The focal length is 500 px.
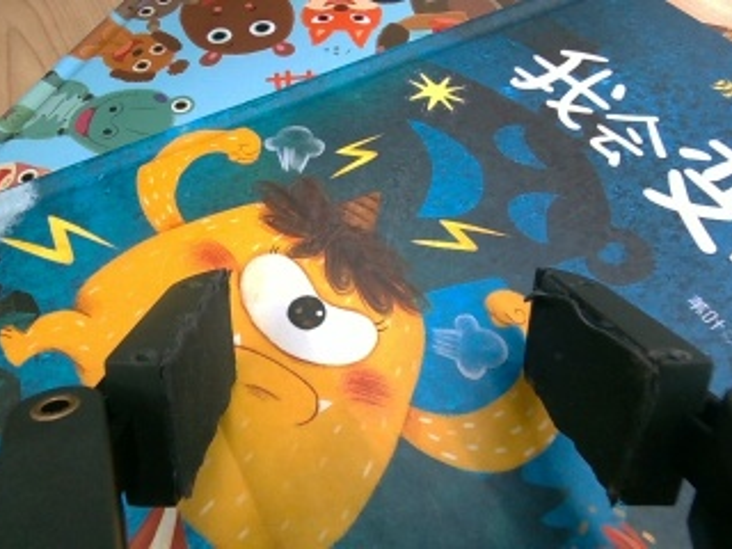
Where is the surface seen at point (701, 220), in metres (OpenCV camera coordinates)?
(0.085, -0.014, 0.130)

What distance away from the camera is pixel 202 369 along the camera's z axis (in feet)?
0.245

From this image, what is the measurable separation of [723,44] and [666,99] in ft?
0.125

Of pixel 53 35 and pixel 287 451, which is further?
pixel 53 35

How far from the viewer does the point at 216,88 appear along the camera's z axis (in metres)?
0.162

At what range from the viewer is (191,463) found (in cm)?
6.9

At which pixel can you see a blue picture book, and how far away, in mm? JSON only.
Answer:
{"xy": [497, 149], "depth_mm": 140}

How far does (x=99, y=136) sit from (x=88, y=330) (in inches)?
2.85

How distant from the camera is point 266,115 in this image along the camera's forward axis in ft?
0.476

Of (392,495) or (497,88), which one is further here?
(497,88)

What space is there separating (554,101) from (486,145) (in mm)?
29

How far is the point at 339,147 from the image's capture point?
13.9 cm

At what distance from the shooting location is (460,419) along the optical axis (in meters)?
0.102

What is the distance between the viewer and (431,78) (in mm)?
155

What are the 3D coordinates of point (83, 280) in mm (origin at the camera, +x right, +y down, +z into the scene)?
(-67, 1, 114)

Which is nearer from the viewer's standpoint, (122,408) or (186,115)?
(122,408)

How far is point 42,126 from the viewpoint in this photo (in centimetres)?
15.1
